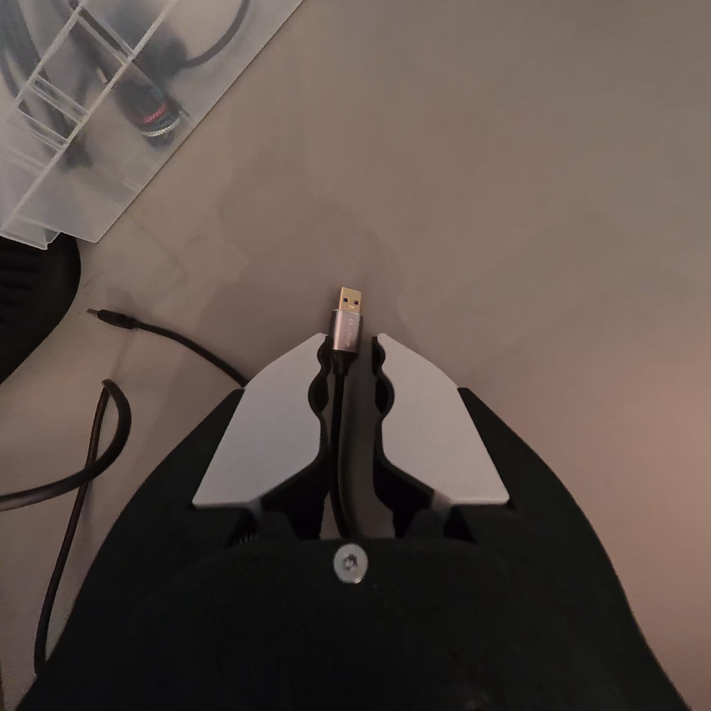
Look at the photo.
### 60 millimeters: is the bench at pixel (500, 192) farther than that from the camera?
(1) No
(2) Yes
2

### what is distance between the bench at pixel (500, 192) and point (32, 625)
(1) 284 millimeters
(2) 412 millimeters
2

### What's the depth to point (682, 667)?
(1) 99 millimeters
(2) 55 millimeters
1

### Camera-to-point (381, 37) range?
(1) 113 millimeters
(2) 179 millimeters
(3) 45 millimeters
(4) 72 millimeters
2

